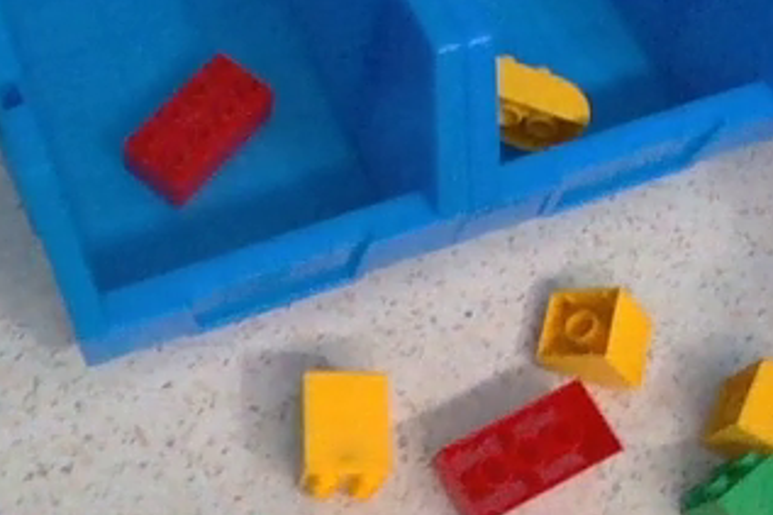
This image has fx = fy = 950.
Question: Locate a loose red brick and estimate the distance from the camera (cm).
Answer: 525,452, 35.7 centimeters

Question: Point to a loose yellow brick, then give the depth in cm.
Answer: 345,433, 34.7 centimeters

